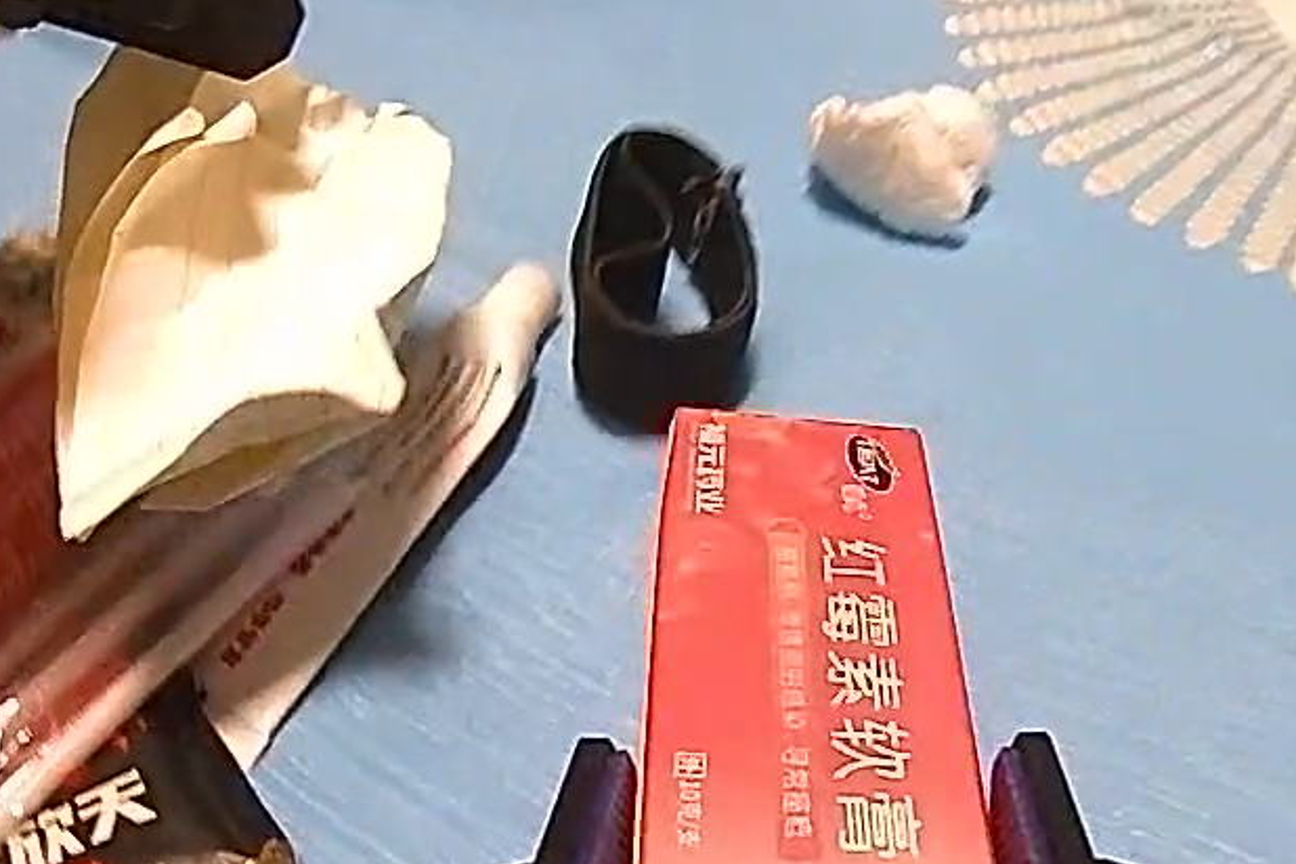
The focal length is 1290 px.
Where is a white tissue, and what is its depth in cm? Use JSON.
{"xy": [911, 156], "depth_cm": 27.7}
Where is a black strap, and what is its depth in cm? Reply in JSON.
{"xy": [665, 193], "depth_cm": 26.1}
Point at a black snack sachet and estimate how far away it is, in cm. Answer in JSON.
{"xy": [164, 848], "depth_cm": 16.1}
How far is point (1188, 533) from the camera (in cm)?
22.2
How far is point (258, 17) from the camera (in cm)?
17.5
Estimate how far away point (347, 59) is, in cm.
32.2
